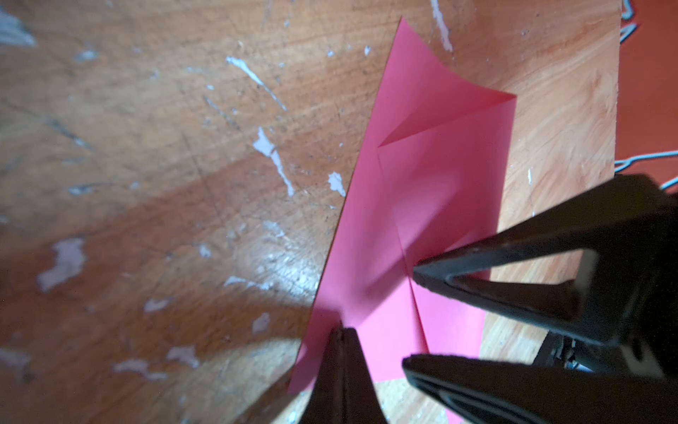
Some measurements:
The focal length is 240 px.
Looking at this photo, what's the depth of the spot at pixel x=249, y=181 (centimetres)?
7.3
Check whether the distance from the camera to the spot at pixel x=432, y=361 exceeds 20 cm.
no
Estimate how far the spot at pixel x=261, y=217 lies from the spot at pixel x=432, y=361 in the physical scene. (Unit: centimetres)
8.0
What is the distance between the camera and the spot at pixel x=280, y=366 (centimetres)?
8.5
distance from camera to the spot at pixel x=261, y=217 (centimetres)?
7.6
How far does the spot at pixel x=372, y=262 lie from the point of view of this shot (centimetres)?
10.5
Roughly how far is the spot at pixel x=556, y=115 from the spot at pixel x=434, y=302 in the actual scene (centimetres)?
20.5
